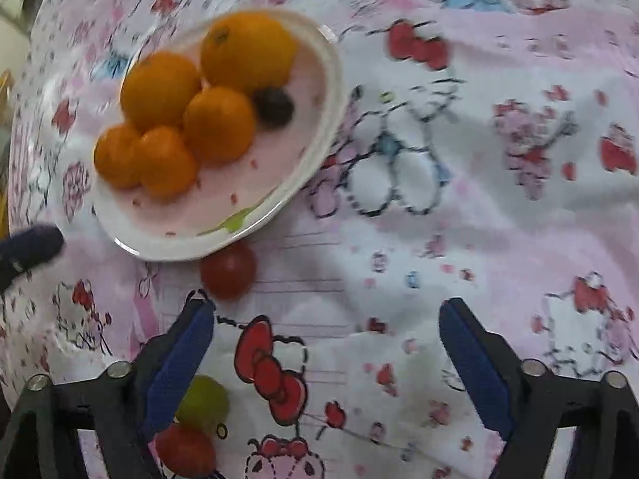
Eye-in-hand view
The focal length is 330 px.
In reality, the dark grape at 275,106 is 2.3 cm wide.
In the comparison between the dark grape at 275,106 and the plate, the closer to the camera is the plate.
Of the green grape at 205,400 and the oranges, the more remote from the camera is the oranges.
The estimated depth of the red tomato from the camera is 15.8 cm.
